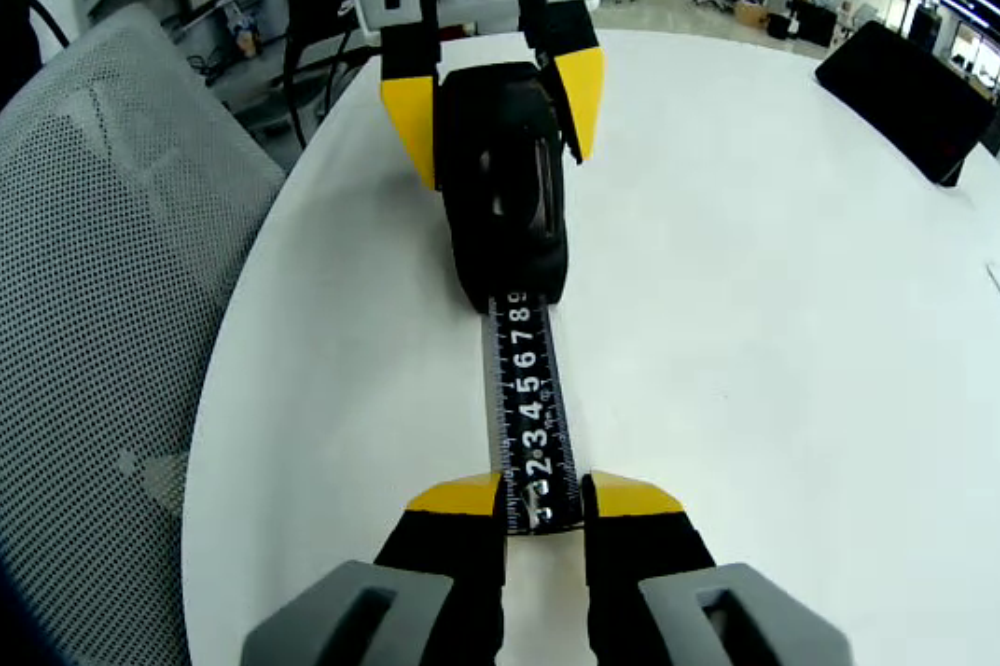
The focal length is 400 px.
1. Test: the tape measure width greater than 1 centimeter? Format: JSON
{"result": true}
